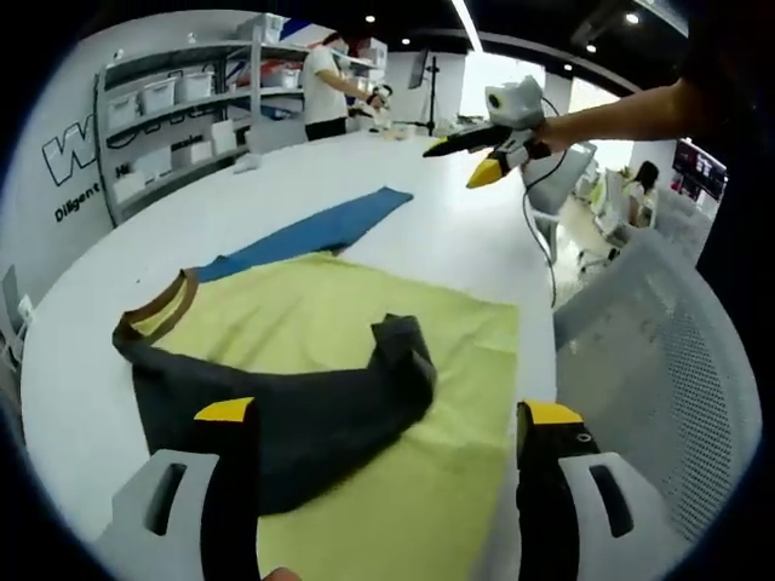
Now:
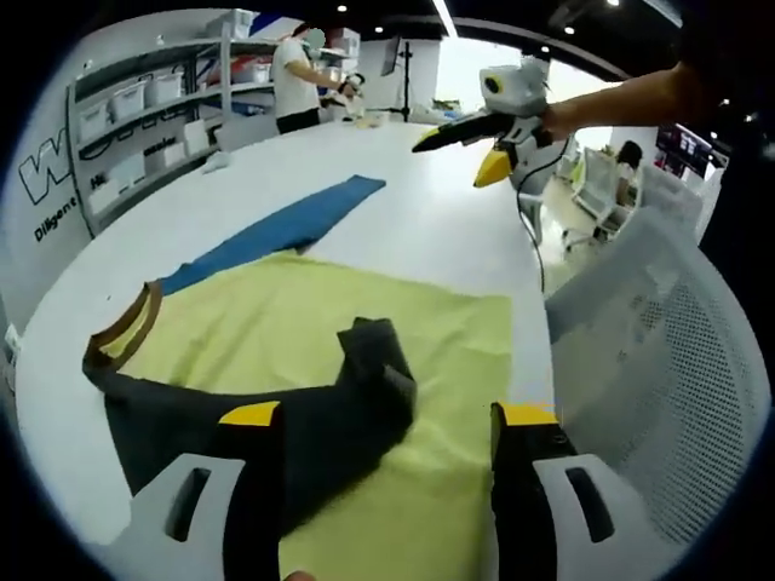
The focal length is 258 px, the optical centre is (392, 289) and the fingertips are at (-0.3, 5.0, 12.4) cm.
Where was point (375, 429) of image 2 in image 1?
[398, 409]
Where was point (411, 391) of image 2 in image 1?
[433, 378]
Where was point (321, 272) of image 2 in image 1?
[354, 273]
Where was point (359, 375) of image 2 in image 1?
[388, 362]
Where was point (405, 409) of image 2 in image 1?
[428, 392]
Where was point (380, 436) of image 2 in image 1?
[402, 415]
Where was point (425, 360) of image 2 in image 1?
[444, 354]
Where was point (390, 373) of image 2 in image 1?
[419, 360]
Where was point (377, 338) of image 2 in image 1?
[404, 332]
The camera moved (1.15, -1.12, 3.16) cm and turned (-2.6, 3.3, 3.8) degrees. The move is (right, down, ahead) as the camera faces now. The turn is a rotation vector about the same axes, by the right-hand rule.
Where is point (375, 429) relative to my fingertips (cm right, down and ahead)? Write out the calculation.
Same point in image 1: (398, 409)
Lens distortion: too large to triangulate
Depth by eye ≈ 14.6 cm
Right of the camera ≈ -1.1 cm
Down from the camera ≈ 8.8 cm
Offset = (right, down, depth) - fingertips = (-1.1, 8.8, 14.6) - (-0.3, 5.0, 12.4) = (-0.8, 3.8, 2.2) cm
Between the fingers? no
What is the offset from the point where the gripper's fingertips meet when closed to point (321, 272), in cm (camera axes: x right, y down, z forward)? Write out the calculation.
Same point in image 1: (354, 273)
Lens distortion: too large to triangulate
Depth by eye ≈ 26.9 cm
Right of the camera ≈ -7.6 cm
Down from the camera ≈ -1.8 cm
Offset = (right, down, depth) - fingertips = (-7.6, -1.8, 26.9) - (-0.3, 5.0, 12.4) = (-7.3, -6.8, 14.5) cm
Between the fingers? no
